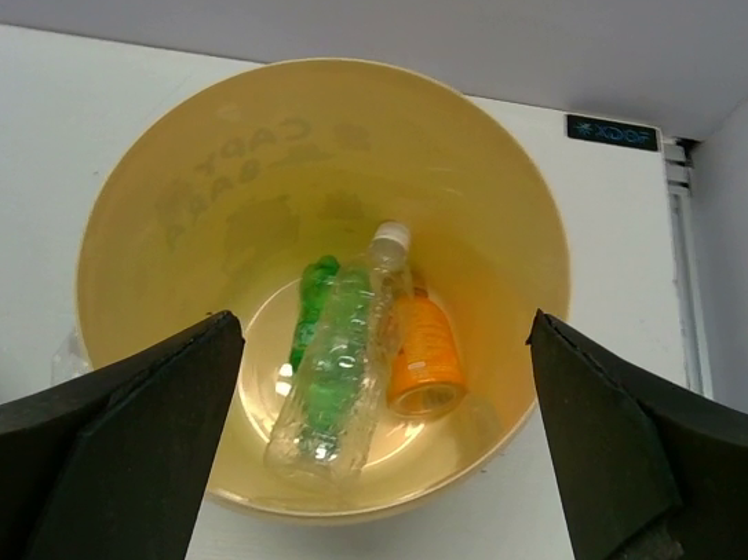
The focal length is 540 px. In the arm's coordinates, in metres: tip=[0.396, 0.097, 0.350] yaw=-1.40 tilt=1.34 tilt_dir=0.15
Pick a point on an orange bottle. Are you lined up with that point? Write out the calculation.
Orange bottle: at (427, 381)
Going straight down, the gripper lands at: (367, 458)
Offset right in the image ≈ 0.044 m
Offset up in the image ≈ 0.052 m
Image right, in the arm's axes = (cos(yaw), sin(yaw)) = (cos(-1.40), sin(-1.40)) = (0.170, -0.985)
Image up, in the arm's axes = (-sin(yaw), cos(yaw)) = (0.985, 0.170)
Move = offset right · image right + offset up · image up = 0.044 · (0.170, -0.985) + 0.052 · (0.985, 0.170) = (0.059, -0.034) m
New position = tip + move = (0.396, 0.097) + (0.059, -0.034) = (0.455, 0.063) m
Distance to move = √(0.059² + (-0.034)²) = 0.068 m
Lined up (within 0.02 m)? 0.068 ≥ 0.02, so no
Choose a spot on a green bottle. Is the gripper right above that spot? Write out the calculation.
Green bottle: at (317, 278)
Going straight down, the gripper lands at: (367, 458)
Offset right in the image ≈ -0.048 m
Offset up in the image ≈ 0.139 m
Image right, in the arm's axes = (cos(yaw), sin(yaw)) = (cos(-1.40), sin(-1.40)) = (0.170, -0.985)
Image up, in the arm's axes = (-sin(yaw), cos(yaw)) = (0.985, 0.170)
Move = offset right · image right + offset up · image up = -0.048 · (0.170, -0.985) + 0.139 · (0.985, 0.170) = (0.129, 0.071) m
New position = tip + move = (0.396, 0.097) + (0.129, 0.071) = (0.525, 0.168) m
Distance to move = √(0.129² + 0.071²) = 0.147 m
Lined up (within 0.02 m)? 0.147 ≥ 0.02, so no
